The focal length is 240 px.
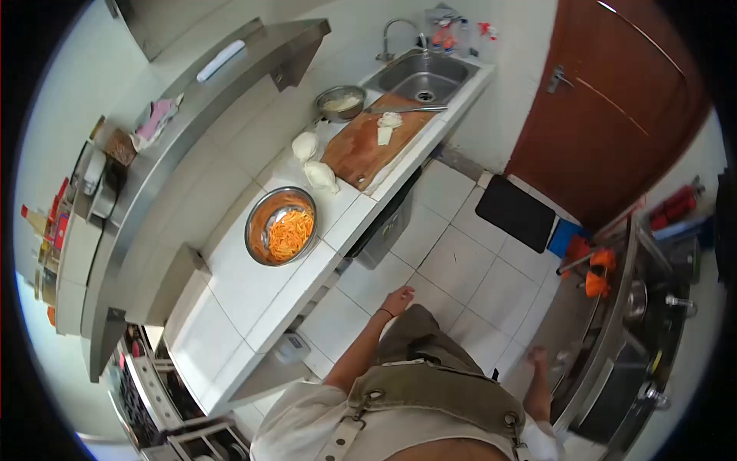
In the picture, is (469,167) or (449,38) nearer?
(449,38)

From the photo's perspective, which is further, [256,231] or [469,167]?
[469,167]

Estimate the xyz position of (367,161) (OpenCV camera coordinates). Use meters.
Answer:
(-0.020, -0.203, 0.694)

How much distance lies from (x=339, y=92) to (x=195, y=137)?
647 millimetres

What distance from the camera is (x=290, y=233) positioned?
2.158ft

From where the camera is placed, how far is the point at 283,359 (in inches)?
41.89

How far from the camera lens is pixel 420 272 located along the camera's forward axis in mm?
1439

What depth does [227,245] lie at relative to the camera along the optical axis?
61.0cm

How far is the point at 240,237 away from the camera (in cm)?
59.7

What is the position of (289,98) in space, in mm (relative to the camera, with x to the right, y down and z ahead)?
(-290, -447, 687)

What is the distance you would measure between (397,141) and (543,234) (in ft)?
4.599

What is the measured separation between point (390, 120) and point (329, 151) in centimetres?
22.5

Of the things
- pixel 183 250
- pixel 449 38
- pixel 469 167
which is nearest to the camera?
pixel 183 250

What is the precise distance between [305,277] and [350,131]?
0.497 m

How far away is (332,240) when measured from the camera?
0.644 meters

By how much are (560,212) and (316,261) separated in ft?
5.947

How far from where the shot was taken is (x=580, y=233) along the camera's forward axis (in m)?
1.259

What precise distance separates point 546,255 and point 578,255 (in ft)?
0.849

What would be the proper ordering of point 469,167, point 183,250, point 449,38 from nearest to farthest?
point 183,250
point 449,38
point 469,167

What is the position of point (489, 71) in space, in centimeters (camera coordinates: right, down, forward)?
(53.4, -72.4, 81.2)

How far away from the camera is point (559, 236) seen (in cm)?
133.8

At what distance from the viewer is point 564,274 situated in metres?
1.233
